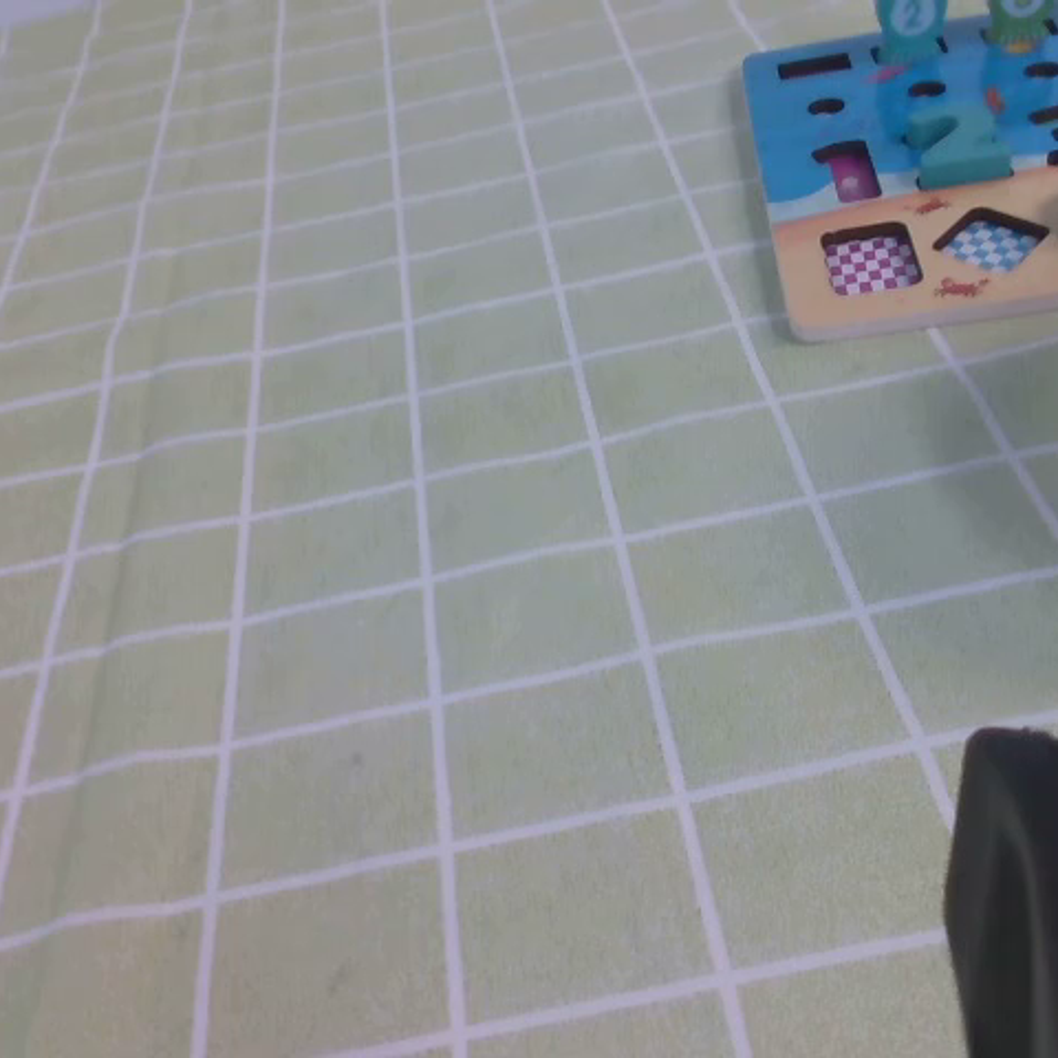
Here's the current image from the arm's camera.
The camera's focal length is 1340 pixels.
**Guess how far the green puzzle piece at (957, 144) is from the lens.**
16.4 inches

